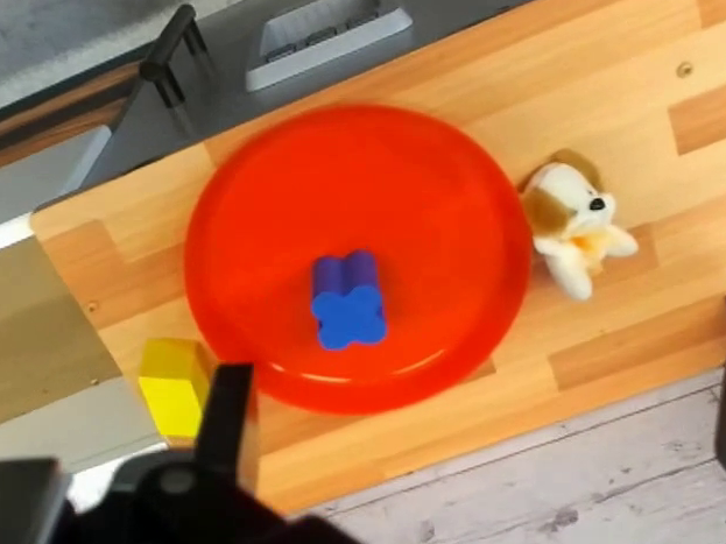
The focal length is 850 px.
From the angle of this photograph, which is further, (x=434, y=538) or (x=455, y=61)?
(x=434, y=538)

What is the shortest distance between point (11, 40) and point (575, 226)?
788mm

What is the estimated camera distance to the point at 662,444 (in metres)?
0.499

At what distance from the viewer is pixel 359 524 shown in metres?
0.543

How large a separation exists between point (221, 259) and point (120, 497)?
37.6cm

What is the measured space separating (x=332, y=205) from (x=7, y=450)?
13.05 inches

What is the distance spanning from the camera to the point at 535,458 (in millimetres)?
530

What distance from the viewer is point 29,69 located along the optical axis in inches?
39.88

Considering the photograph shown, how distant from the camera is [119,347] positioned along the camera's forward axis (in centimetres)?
51.2

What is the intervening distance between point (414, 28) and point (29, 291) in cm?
32.2

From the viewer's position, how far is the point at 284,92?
495 mm

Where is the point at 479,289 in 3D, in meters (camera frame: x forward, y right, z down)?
(0.490, 0.067, 0.010)

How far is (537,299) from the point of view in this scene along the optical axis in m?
0.498

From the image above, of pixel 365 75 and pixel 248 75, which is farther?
pixel 248 75

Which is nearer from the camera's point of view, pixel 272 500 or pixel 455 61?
pixel 455 61

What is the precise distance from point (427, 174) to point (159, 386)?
196mm

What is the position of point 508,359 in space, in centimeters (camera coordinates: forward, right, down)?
(52.1, 8.9, 5.3)

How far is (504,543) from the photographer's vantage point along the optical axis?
0.489m

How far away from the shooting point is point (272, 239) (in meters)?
0.480

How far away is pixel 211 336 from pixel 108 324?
0.065 meters

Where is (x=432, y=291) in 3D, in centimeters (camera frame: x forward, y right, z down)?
(49.3, 4.0, 1.2)
